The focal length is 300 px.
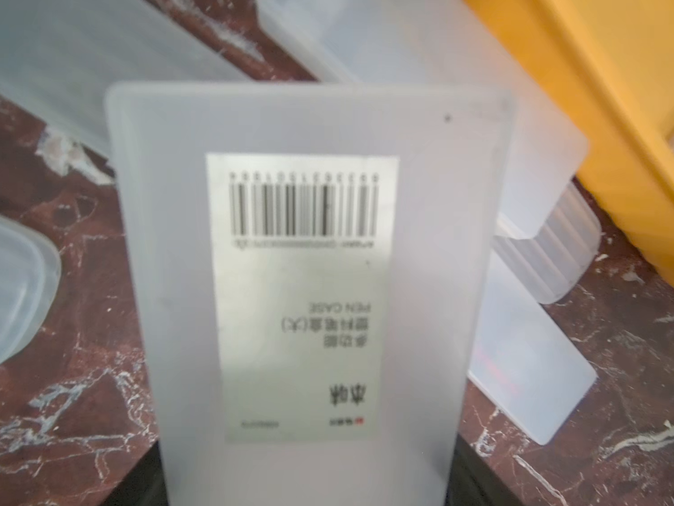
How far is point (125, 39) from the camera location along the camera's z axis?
0.15 meters

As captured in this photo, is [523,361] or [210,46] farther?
[523,361]

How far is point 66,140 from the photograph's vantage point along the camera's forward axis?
151 millimetres

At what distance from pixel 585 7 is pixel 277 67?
8.94 inches

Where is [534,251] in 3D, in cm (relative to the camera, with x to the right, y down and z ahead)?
(13.9, -0.1, 23.0)

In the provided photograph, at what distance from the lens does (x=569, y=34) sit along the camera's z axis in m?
0.15

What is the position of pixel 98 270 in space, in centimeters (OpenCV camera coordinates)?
(-14.0, 1.0, 16.4)

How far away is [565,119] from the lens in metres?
0.19

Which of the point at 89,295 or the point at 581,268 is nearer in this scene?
the point at 89,295

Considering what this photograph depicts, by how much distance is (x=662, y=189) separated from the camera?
0.19 meters

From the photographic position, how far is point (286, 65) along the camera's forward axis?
0.18 metres

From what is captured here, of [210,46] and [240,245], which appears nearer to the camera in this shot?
[240,245]

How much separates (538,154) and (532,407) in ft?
0.55

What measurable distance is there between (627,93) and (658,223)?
101 millimetres

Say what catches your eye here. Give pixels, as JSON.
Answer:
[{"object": "barcode case", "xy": [159, 271]}]

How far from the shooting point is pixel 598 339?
0.28 metres

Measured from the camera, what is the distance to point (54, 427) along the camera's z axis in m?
0.17

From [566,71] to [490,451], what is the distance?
0.26m
